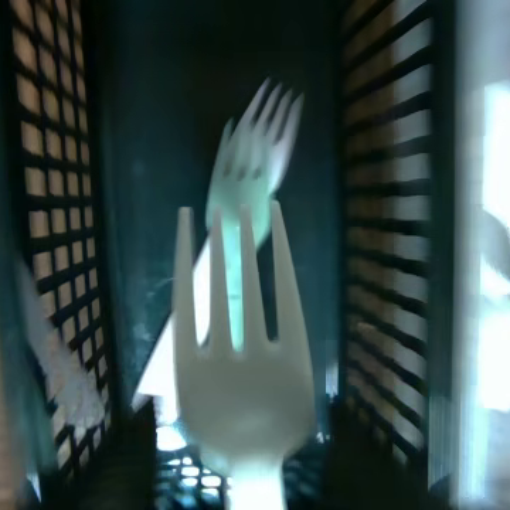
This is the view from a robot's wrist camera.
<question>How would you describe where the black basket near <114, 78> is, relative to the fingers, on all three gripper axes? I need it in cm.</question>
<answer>left 5.1 cm / up 5.5 cm / forward 13.1 cm</answer>
